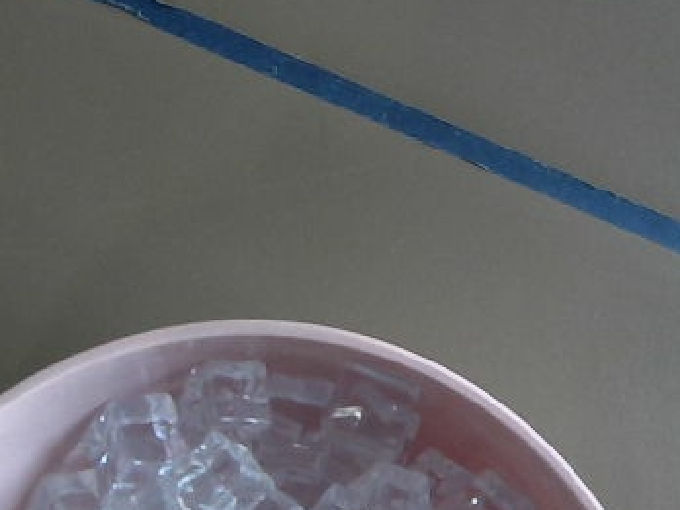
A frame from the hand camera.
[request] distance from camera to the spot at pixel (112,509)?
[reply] 0.258 m
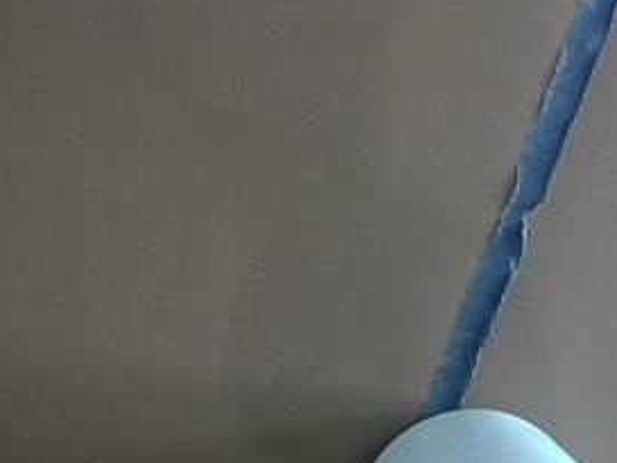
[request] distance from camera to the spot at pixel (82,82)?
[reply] 0.250 m
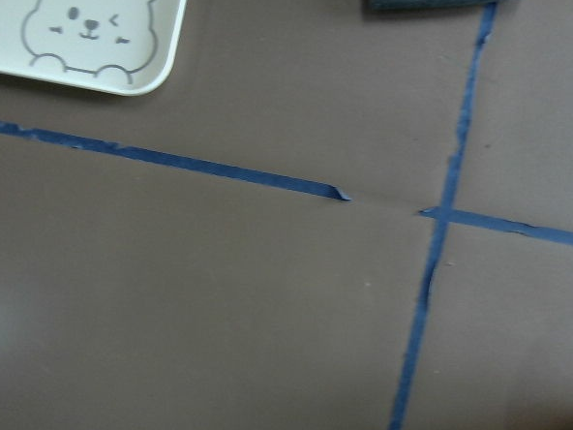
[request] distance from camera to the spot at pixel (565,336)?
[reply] 0.339 m
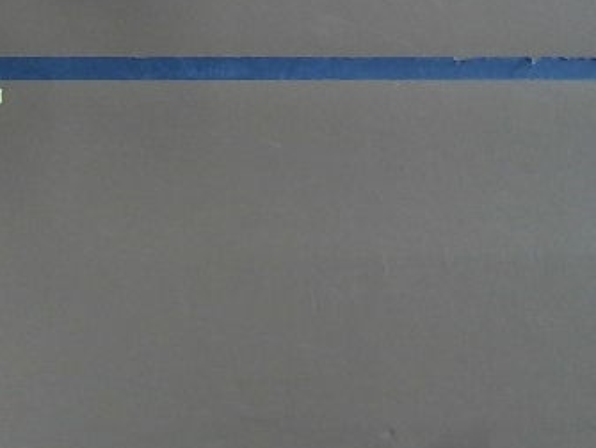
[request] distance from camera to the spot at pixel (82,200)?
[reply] 0.354 m
